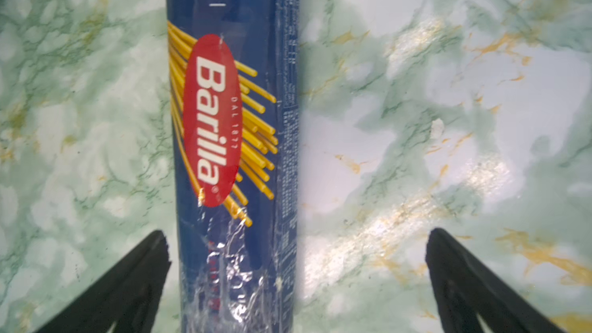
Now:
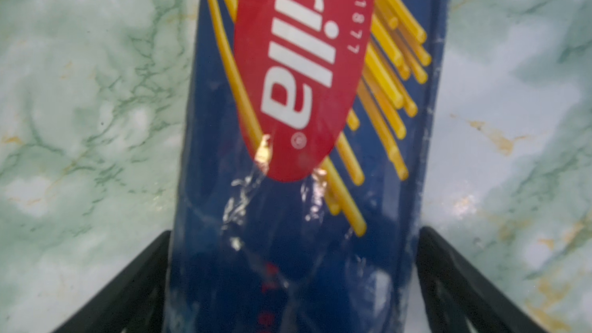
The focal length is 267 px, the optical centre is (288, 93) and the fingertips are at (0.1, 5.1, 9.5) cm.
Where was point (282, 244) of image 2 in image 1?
[214, 232]
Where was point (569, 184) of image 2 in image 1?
[393, 188]
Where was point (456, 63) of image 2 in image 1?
[324, 122]
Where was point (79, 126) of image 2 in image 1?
[133, 169]
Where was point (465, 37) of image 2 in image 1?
[327, 107]
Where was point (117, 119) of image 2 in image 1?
[151, 164]
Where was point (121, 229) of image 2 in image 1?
[163, 222]
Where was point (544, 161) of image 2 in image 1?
[378, 175]
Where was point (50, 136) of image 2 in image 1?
[120, 175]
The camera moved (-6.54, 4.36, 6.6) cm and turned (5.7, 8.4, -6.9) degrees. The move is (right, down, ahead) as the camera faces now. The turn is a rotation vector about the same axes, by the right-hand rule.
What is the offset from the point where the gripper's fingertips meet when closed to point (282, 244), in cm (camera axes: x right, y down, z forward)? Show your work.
In image 1: (214, 232)
Lens distortion: small
With the camera's turn undone = (214, 232) rotated by (-5.7, -8.4, 6.9) degrees = (143, 264)
Parallax in x = 143 - 282 = -139 px
Pixels from centre = 143 - 288 = -145 px
Depth = (focal length × move right - pixels from centre × move ahead) / parallax = (267 × (-6.54) - (-145) × 6.6) / (-139) = (-1746.18 - (-957)) / (-139) = -789.18 / (-139) = 5.7 cm
Right of the camera ≈ -0.1 cm
Down from the camera ≈ 3.0 cm
From the fingertips = (right, down, depth) - fingertips = (-0.1, 3.0, 5.7) - (0.1, 5.1, 9.5) = (-0.2, -2.1, -3.8) cm
Between the fingers? no
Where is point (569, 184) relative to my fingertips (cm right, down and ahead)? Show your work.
In image 1: (393, 188)
Lens distortion: small
With the camera's turn undone = (393, 188) rotated by (-5.7, -8.4, 6.9) degrees = (340, 224)
Parallax in x = 340 - 569 = -229 px
Pixels from centre = 340 - 288 = 52 px
Depth = (focal length × move right - pixels from centre × move ahead) / parallax = (267 × (-6.54) - 52 × 6.6) / (-229) = (-1746.18 - 343.2) / (-229) = -2089.38 / (-229) = 9.1 cm
Right of the camera ≈ 9.6 cm
Down from the camera ≈ 2.9 cm
From the fingertips = (right, down, depth) - fingertips = (9.6, 2.9, 9.1) - (0.1, 5.1, 9.5) = (9.5, -2.2, -0.4) cm
Between the fingers? no
